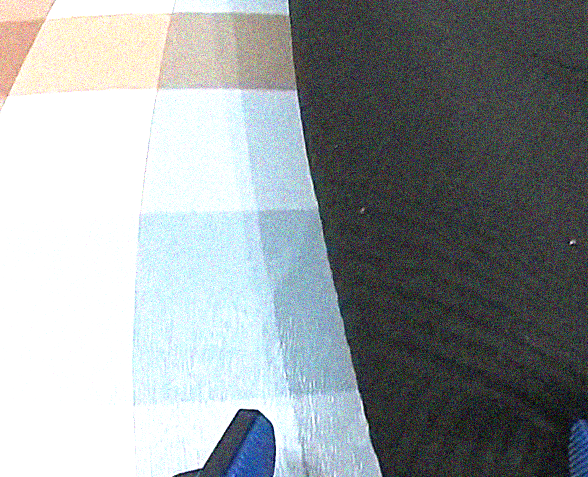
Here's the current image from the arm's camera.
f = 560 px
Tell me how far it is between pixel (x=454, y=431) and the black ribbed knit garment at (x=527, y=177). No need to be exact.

8 centimetres

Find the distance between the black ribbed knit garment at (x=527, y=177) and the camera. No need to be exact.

16 centimetres

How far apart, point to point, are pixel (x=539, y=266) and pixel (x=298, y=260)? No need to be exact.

8 centimetres

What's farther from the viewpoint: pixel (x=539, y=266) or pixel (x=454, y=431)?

pixel (x=539, y=266)

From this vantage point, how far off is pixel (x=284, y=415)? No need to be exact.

15 centimetres

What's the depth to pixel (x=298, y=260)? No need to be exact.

19 centimetres

